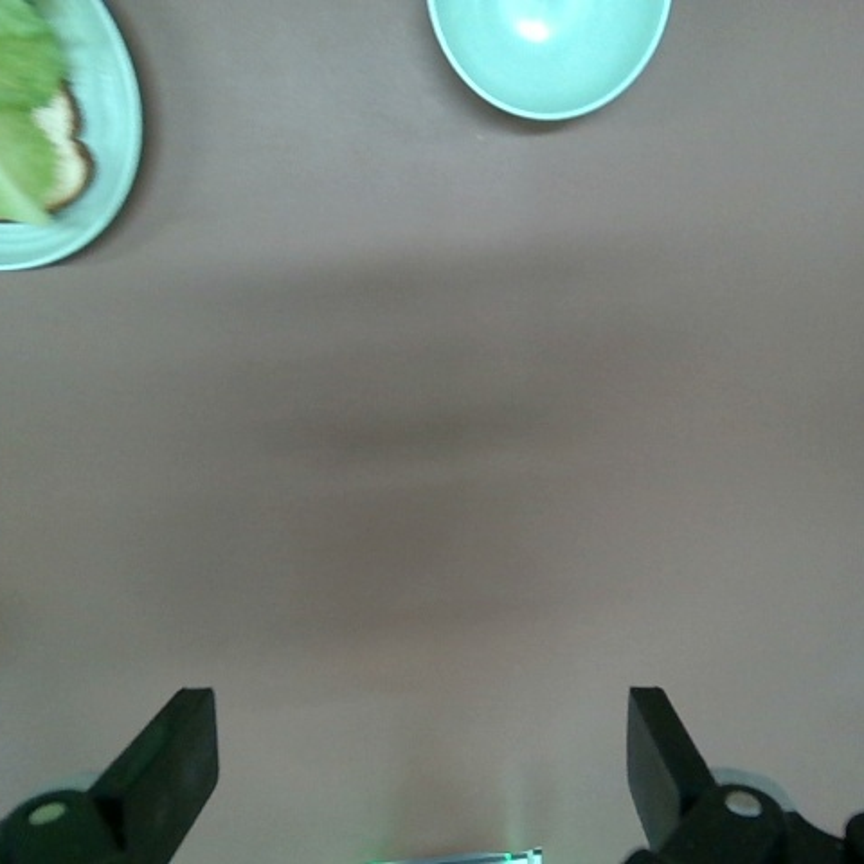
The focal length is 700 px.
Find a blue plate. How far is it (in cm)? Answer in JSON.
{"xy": [540, 58], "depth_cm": 42.1}
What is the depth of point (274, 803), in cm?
64.9
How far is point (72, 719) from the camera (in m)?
0.593
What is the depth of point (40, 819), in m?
0.101
